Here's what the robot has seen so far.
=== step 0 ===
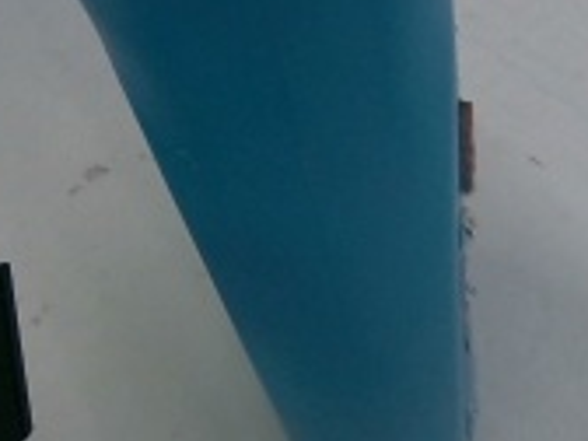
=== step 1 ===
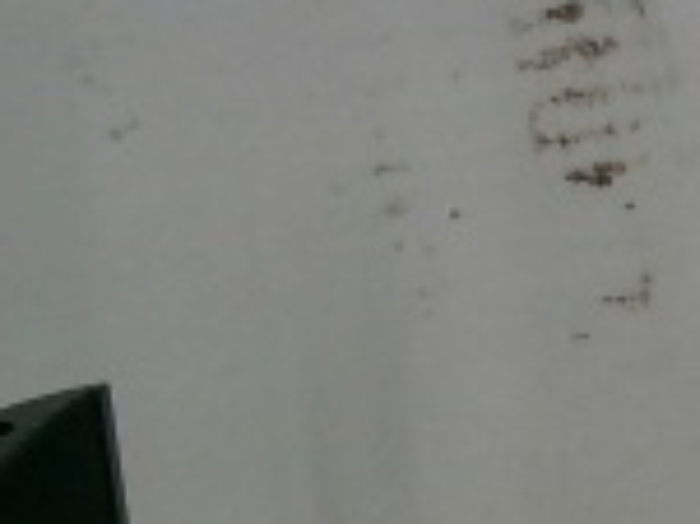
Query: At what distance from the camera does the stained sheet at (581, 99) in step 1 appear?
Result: 26.6 centimeters.
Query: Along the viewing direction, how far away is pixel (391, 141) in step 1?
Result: 26.1 centimeters.
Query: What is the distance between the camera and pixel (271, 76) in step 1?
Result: 26.3 centimeters.
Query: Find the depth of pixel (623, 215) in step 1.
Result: 26.0 centimeters.
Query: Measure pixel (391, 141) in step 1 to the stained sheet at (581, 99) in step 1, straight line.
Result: 5.2 centimeters.
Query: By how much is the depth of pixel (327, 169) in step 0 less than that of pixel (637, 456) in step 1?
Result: 15.4 centimeters.
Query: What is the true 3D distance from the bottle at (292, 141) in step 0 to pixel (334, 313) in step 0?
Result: 3.5 centimeters.
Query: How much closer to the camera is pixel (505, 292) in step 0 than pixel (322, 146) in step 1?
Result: 4.7 centimeters.
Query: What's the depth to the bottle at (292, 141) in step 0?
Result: 8.8 centimeters.
